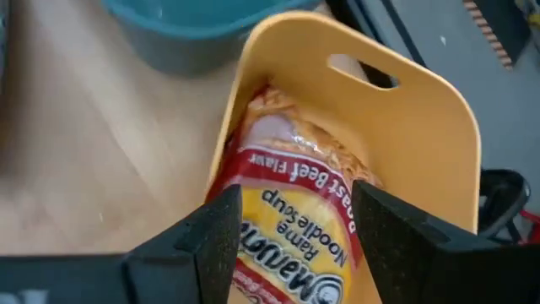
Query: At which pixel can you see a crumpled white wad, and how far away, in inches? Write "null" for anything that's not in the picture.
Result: null
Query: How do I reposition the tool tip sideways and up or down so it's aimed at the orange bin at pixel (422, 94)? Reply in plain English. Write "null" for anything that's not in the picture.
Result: 3 inches to the right and 1 inch up in the end effector's frame.
